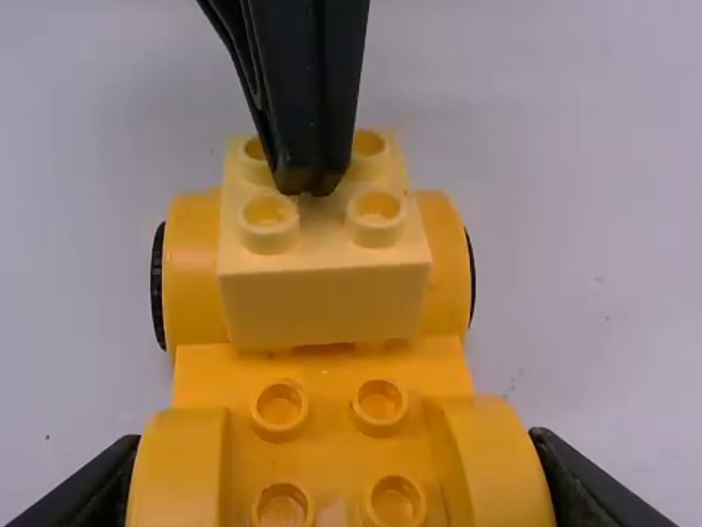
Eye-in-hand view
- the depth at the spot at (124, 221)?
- In camera coordinates, the spot at (124, 221) has a depth of 14.6 centimetres.
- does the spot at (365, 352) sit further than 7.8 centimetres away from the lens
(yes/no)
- Yes.
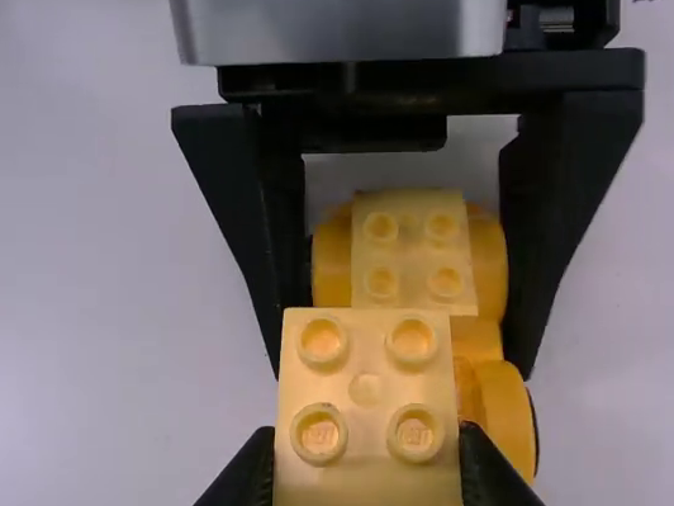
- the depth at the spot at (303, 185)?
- In camera coordinates, the spot at (303, 185) has a depth of 17.1 centimetres.
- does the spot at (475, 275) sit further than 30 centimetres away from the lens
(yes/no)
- No.
